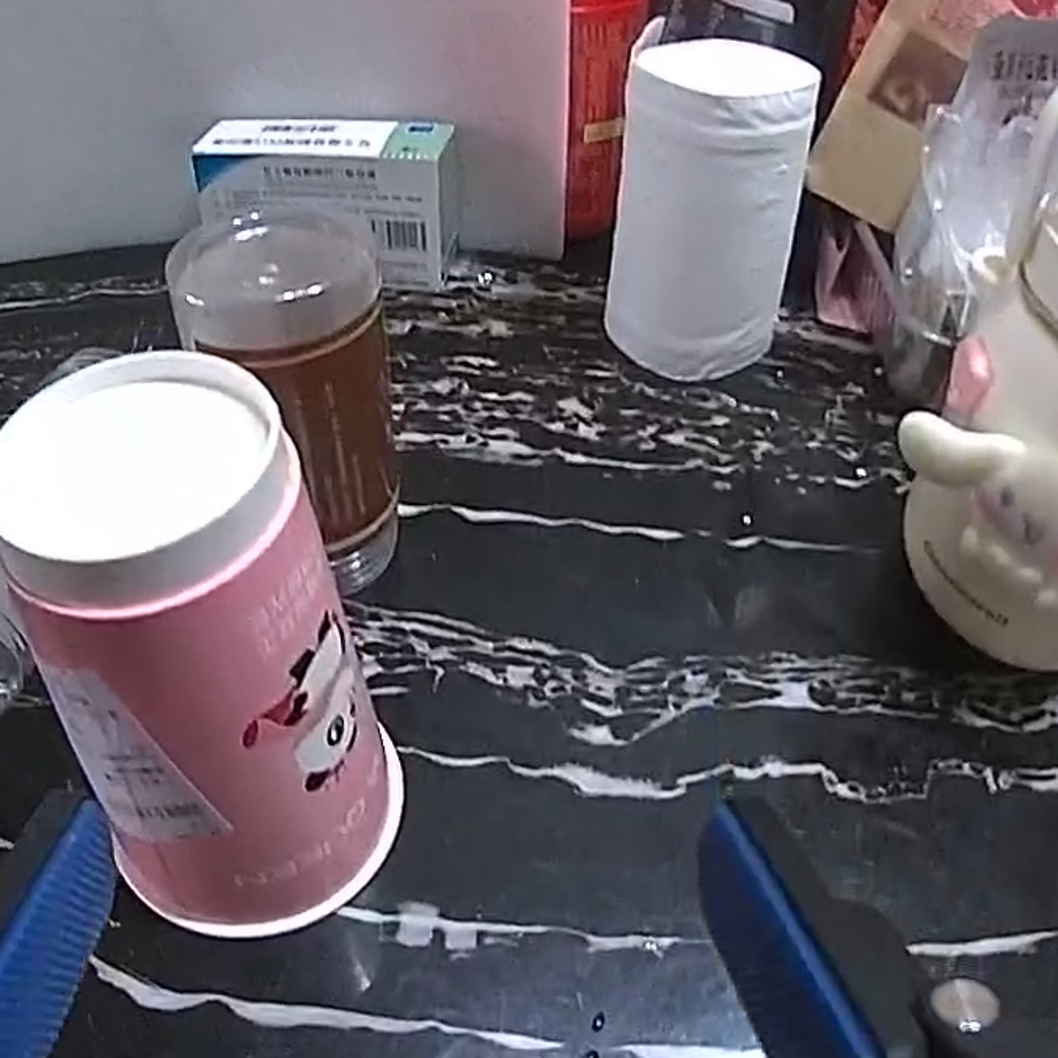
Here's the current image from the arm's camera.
> From the camera's view, the space between the white roll and the pink cup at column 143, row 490 lies on which side of the pink cup, left or right?
right
> Reading the image line by line, starting at the top like a page of text, which of the white roll or the pink cup comes earlier?
the white roll
> Sweeping sideways from the photo's centre, which direction gets you to the edge without ever passing the white roll, right or left?
left
> To move the pink cup to the centre of the picture, should it be slid left or right?
right
> Would the pink cup need a longer hook than the white roll to pull it in to the camera?
no
